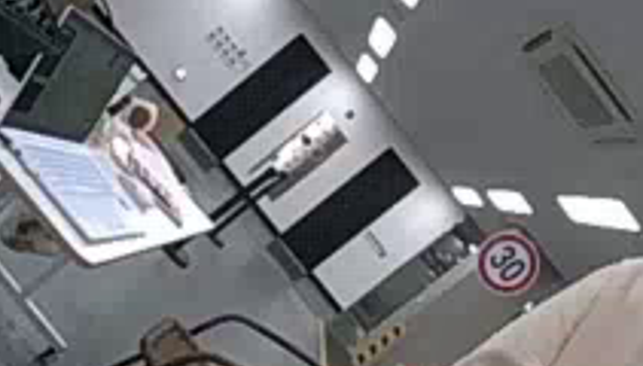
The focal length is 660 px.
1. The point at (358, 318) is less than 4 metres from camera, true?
no
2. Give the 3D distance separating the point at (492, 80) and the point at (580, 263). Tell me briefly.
Approximately 2.41 metres.
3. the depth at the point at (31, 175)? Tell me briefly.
Maybe 1.06 metres.
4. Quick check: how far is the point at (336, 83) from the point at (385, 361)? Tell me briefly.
About 3.34 metres, straight-line.
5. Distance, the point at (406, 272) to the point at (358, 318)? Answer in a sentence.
They're about 0.83 metres apart.
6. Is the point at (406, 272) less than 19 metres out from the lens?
yes
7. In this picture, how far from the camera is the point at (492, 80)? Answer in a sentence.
I'd estimate 5.42 metres.
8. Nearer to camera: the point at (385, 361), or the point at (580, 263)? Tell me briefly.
Looks like the point at (580, 263).
